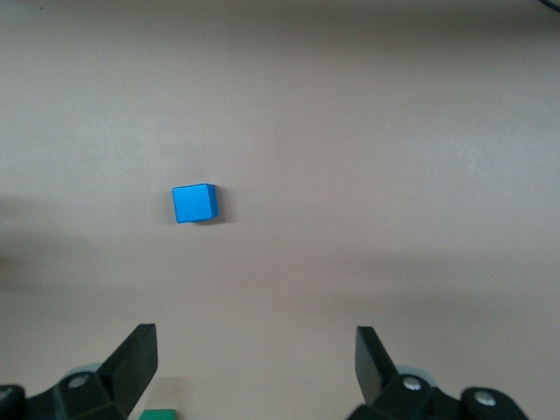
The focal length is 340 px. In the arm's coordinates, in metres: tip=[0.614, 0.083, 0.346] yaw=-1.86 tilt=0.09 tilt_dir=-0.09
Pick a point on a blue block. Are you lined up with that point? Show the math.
Blue block: at (195, 201)
Where the gripper would land: (276, 244)
Gap right in the image ≈ -0.108 m
Gap up in the image ≈ 0.065 m
Image right, in the arm's axes = (cos(yaw), sin(yaw)) = (cos(-1.86), sin(-1.86)) = (-0.285, -0.958)
Image up, in the arm's axes = (-sin(yaw), cos(yaw)) = (0.958, -0.285)
Move = gap right · image right + gap up · image up = -0.108 · (-0.285, -0.958) + 0.065 · (0.958, -0.285) = (0.093, 0.085) m
Goal = tip + move = (0.614, 0.083) + (0.093, 0.085) = (0.707, 0.168) m
Length of the move = √(0.093² + 0.085²) = 0.126 m
Lined up (within 0.02 m)? 0.126 ≥ 0.02, so no
